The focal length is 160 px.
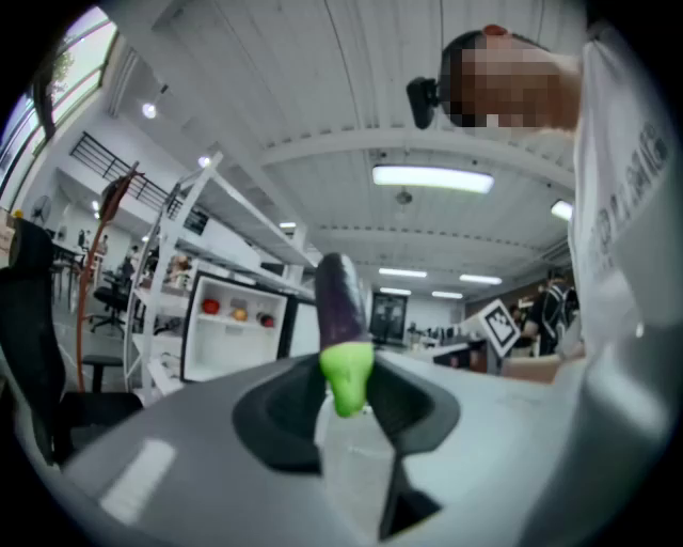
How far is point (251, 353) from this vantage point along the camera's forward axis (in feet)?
2.458

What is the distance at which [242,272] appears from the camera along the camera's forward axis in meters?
1.492

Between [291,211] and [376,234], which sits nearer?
[291,211]

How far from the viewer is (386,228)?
2.908m

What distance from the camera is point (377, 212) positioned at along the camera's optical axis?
2.517m

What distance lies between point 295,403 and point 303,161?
2.268m

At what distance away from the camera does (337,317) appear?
0.098 meters

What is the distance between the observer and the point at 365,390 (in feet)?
0.269

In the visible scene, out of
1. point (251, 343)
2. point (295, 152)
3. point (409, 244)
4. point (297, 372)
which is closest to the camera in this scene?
point (297, 372)

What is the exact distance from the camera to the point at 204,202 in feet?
3.424

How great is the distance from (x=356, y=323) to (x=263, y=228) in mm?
1566

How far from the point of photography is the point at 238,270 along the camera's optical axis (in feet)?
4.751

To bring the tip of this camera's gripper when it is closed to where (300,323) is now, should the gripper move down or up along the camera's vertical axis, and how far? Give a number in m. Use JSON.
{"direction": "down", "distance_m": 0.178}

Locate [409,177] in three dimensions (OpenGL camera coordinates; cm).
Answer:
(63.7, 91.3, -134.4)

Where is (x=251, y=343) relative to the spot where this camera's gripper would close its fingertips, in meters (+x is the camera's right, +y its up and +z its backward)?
(-0.500, -0.325, -0.650)

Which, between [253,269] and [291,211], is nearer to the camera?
[253,269]

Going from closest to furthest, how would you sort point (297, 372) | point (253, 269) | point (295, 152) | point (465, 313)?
point (297, 372), point (253, 269), point (295, 152), point (465, 313)

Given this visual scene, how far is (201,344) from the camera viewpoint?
0.599 meters

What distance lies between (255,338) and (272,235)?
1.082 m

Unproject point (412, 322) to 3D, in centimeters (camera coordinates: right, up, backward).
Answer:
(277.4, -194.3, -595.9)

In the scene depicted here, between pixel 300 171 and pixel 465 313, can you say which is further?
pixel 465 313

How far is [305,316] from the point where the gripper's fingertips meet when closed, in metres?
0.688

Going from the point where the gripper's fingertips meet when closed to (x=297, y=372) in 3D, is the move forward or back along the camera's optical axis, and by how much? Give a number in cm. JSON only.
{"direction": "back", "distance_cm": 3.9}

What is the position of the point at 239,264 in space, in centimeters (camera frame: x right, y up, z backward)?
(-77.0, 6.6, -108.4)

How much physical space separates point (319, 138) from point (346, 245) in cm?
259.6

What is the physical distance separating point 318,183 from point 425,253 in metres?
2.812

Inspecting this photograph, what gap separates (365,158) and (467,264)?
3.713m
